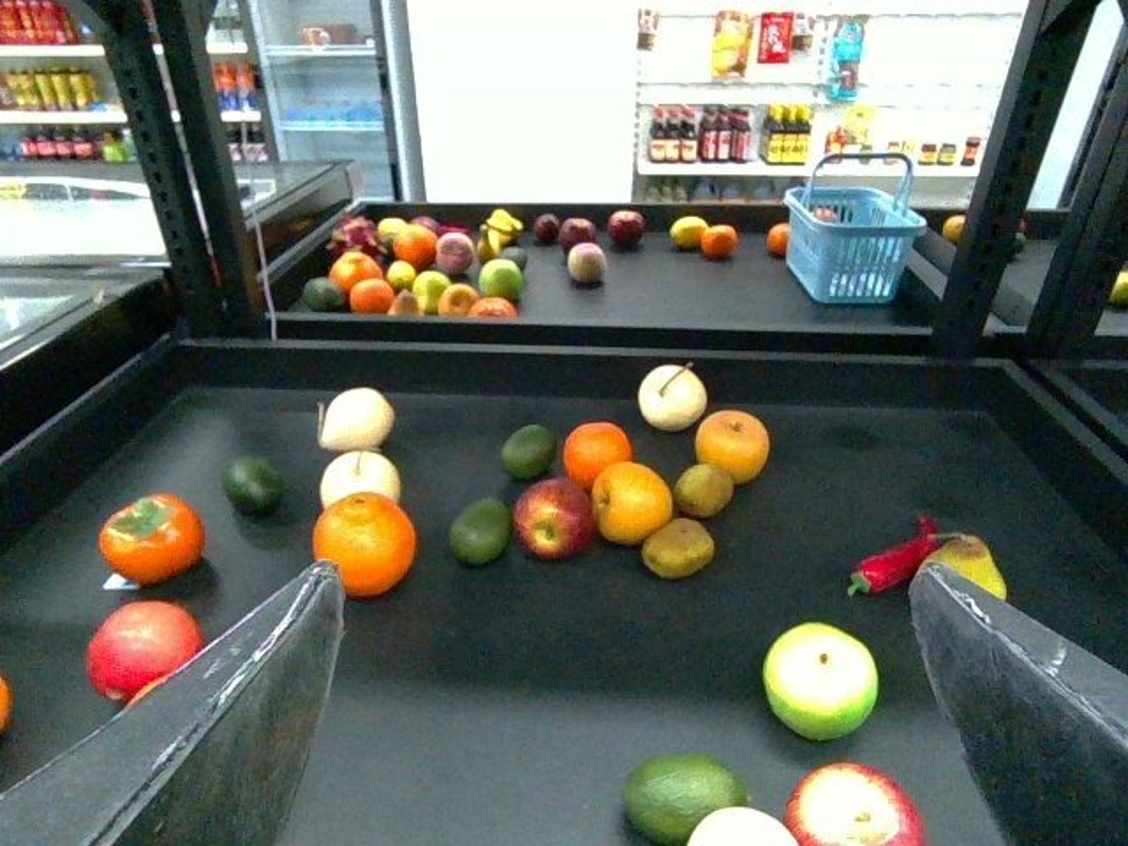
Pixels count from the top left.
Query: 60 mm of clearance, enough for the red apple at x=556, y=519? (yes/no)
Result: no
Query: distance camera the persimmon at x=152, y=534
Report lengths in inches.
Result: 26.4 in
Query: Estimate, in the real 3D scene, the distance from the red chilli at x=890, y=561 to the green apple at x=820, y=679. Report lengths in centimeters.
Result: 20.9 cm
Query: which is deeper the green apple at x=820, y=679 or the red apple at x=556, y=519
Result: the red apple
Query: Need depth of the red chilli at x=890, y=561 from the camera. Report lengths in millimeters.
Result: 679 mm
